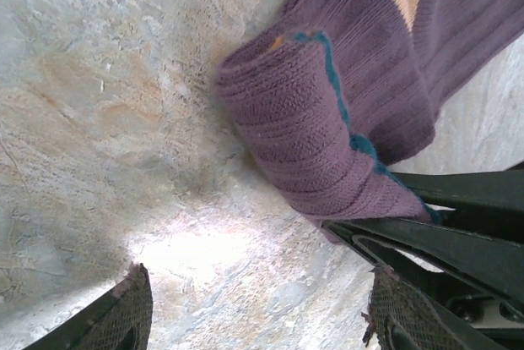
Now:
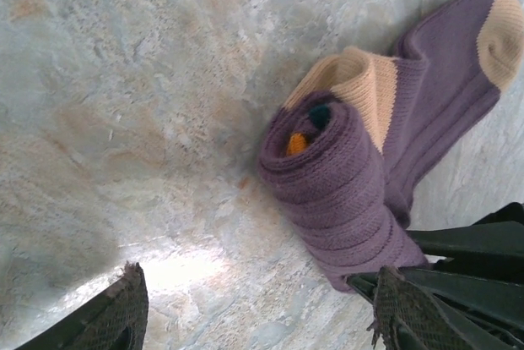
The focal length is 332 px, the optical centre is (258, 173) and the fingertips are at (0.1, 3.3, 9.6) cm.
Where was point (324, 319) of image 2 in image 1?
[347, 278]
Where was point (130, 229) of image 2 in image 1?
[133, 188]
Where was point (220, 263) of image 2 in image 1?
[233, 222]
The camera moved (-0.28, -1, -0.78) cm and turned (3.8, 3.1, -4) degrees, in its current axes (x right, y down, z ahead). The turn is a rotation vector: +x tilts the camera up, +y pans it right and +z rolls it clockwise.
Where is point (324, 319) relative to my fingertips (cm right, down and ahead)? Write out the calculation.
Same point in image 1: (347, 278)
Lens distortion: small
With the camera's turn undone = (347, 278) rotated by (-3.8, -3.1, 4) degrees = (322, 307)
Parallax in y = 307 - 319 = -12 px
Pixels from centre = 307 - 173 = 134 px
Depth = (focal length * move down - pixels from centre * move ahead) / parallax = (332 * (-1) - 134 * (-0.78)) / (-12) = (-332 - (-104.52)) / (-12) = -227.48 / (-12) = 19.0 cm
Right of the camera = (x - centre x) * depth / focal length = (324 - 258) * 19.0 / 332 = 3.8 cm
Down from the camera = (y - centre y) * depth / focal length = (319 - 173) * 19.0 / 332 = 8.4 cm
Offset = (right, down, depth) - fingertips = (3.8, 8.4, 19.0) - (0.1, 3.3, 9.6) = (3.7, 5.1, 9.4) cm
Between the fingers? no
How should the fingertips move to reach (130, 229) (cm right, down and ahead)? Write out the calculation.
Same point in image 1: (133, 188)
Lens distortion: small
With the camera's turn undone = (133, 188) rotated by (-3.8, -3.1, 4) degrees = (110, 201)
Parallax in y = 201 - 229 = -28 px
Pixels from centre = 201 - 173 = 28 px
Depth = (focal length * move down - pixels from centre * move ahead) / parallax = (332 * (-1) - 28 * (-0.78)) / (-28) = (-332 - (-21.84)) / (-28) = -310.16 / (-28) = 11.1 cm
Right of the camera = (x - centre x) * depth / focal length = (130 - 258) * 11.1 / 332 = -4.3 cm
Down from the camera = (y - centre y) * depth / focal length = (229 - 173) * 11.1 / 332 = 1.9 cm
Offset = (right, down, depth) - fingertips = (-4.3, 1.9, 11.1) - (0.1, 3.3, 9.6) = (-4.4, -1.4, 1.5) cm
Between the fingers? no
